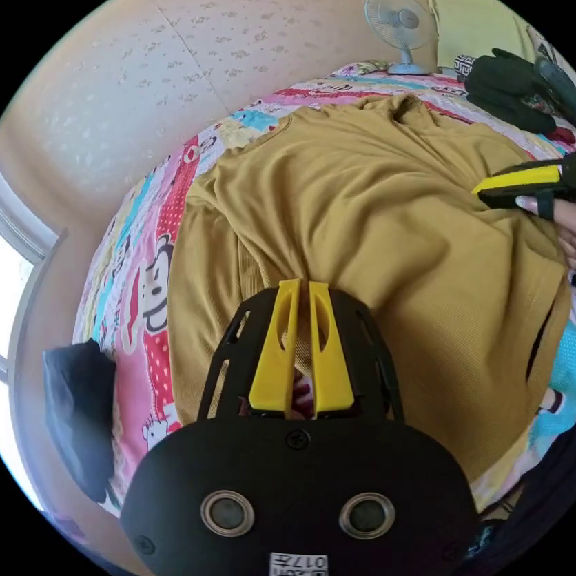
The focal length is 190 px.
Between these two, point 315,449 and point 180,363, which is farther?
point 180,363

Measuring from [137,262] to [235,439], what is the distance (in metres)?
0.52

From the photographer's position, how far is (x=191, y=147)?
0.81m

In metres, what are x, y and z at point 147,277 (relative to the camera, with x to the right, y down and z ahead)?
(-0.287, -0.022, 0.339)

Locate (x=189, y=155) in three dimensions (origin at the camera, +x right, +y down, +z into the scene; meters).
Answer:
(-0.494, -0.637, 0.753)

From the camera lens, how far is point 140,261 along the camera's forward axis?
39.5cm

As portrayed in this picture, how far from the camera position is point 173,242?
0.34m

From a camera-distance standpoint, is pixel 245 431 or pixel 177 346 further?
pixel 177 346

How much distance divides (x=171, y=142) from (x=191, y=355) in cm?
157.7

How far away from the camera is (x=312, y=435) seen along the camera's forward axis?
0.05 metres

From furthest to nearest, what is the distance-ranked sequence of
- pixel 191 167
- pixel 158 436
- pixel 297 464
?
pixel 191 167 > pixel 158 436 > pixel 297 464

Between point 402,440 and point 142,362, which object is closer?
point 402,440

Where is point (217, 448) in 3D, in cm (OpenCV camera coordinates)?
(-2.2, 4.6, 4.4)

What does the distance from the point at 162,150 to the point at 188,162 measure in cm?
74.7

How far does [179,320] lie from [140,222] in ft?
1.88

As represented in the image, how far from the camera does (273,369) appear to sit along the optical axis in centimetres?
7.3

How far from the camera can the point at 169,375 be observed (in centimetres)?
20.4

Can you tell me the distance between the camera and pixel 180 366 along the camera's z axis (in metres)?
0.19

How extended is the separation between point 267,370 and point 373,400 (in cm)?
4.2

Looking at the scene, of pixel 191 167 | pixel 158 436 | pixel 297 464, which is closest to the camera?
pixel 297 464

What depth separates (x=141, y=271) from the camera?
1.199 feet

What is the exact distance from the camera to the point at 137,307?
0.31 meters

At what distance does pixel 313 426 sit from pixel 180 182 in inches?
29.50
